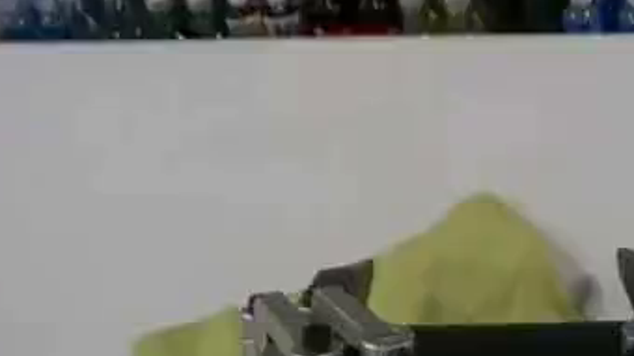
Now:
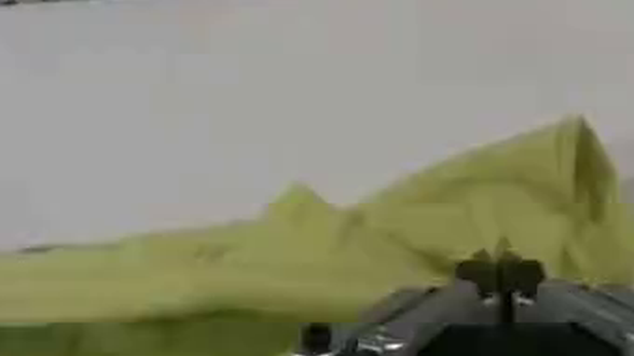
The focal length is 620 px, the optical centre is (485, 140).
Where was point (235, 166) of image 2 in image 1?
out of view
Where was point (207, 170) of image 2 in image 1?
out of view
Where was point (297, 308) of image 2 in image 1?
out of view
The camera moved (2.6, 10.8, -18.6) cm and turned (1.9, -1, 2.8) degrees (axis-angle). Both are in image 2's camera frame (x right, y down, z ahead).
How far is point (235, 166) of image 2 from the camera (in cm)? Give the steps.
In image 1: out of view, so can't triangulate
Depth ≈ 36.6 cm
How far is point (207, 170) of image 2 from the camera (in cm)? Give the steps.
In image 1: out of view, so can't triangulate
Depth ≈ 36.6 cm
